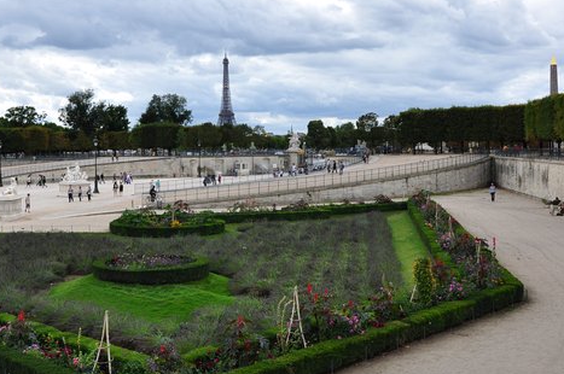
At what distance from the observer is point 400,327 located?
1427 centimetres

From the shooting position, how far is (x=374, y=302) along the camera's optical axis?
15120 millimetres

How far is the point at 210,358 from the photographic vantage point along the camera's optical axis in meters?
12.0

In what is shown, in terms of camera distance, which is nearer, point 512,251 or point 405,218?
point 512,251

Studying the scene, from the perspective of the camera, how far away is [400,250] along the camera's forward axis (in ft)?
84.4

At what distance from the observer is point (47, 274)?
65.9ft

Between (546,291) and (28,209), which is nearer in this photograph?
(546,291)

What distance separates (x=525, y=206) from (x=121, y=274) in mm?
29730

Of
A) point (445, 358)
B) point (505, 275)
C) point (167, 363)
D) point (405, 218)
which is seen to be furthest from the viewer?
point (405, 218)

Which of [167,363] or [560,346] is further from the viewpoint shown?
[560,346]

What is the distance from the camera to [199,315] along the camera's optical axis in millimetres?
15870

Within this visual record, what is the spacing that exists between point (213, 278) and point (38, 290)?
5.00 metres

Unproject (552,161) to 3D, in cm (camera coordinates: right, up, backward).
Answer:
(1695, 168, -4452)

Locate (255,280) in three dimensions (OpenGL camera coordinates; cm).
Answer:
(-77, -264, -1976)

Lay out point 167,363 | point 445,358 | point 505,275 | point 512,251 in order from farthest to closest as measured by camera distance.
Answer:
point 512,251 → point 505,275 → point 445,358 → point 167,363

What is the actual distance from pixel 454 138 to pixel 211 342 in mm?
65514

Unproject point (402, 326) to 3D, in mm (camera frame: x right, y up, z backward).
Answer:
(2417, -2799, -14334)

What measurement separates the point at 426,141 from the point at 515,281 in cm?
6134

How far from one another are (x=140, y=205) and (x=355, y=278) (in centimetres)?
2232

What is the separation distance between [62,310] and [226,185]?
27.6m

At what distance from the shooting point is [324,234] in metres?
28.6

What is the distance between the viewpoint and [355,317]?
13941mm

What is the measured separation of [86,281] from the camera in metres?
19.6
